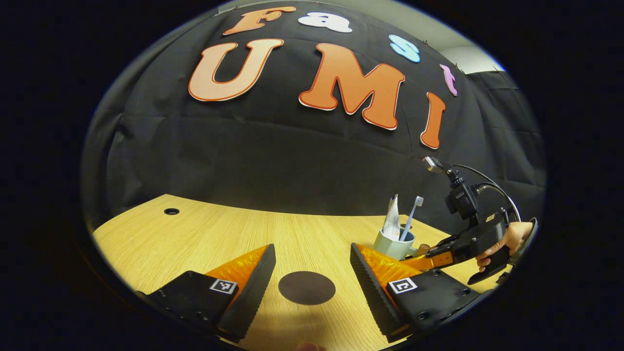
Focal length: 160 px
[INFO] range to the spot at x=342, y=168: 504 mm.
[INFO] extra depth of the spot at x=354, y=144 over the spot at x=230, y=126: 88 mm.
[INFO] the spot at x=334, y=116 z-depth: 444 mm.
